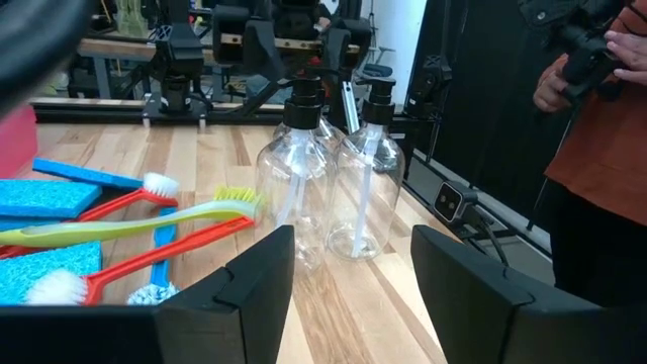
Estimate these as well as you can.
If a robot mixed up left and right and fetched what it thought was the left one of the blue brush near column 77, row 173 and the red brush handle near column 200, row 238 in this image, which would it bring, the red brush handle near column 200, row 238 or the blue brush near column 77, row 173? Answer: the red brush handle
If the photo is cropped starting at the upper edge, would the bottle near column 369, row 156 be removed before the red brush handle near column 200, row 238? Answer: yes
If a person described the red brush handle near column 200, row 238 as being to the left of the blue brush near column 77, row 173 here, did they get it right? Answer: no
Suppose two copies of the blue handle near column 165, row 233 slid sideways at the same speed in opposite directions. Which way, right or left, is the one that exits the photo last going? Answer: right
In OpenGL-style texture coordinates with v = 0 at the bottom of the image, which has the greater v, the red brush handle near column 200, row 238 or the blue brush near column 77, row 173? Answer: the blue brush
Suppose the bottle near column 369, row 156 is pushed on its right side, camera view. Does it slide toward the blue handle near column 165, row 233? Answer: yes
